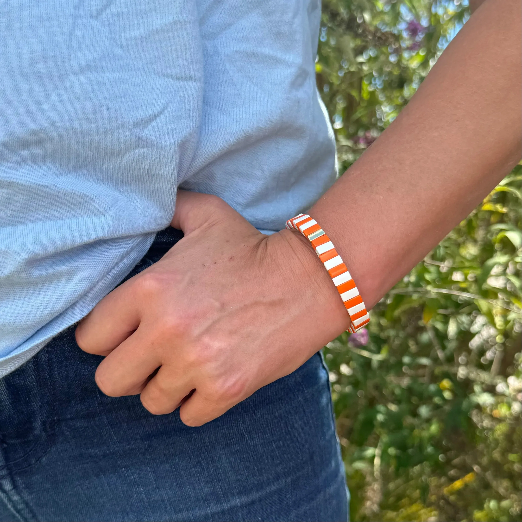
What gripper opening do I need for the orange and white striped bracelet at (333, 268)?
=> Approximately 8 mm.
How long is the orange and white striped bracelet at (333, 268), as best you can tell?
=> close to 62 mm
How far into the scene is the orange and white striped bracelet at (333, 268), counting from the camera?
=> Somewhere near 330 mm.
